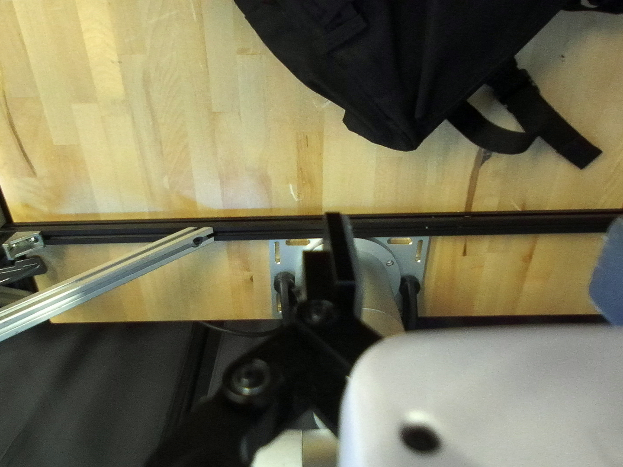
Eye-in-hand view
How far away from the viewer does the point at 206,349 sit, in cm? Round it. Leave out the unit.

64

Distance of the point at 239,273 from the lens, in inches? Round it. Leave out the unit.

22

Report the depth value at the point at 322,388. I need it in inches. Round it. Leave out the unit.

4

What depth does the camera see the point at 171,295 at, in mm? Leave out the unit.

572

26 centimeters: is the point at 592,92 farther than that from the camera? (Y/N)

Y.

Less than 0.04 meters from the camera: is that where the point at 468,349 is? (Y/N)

N.

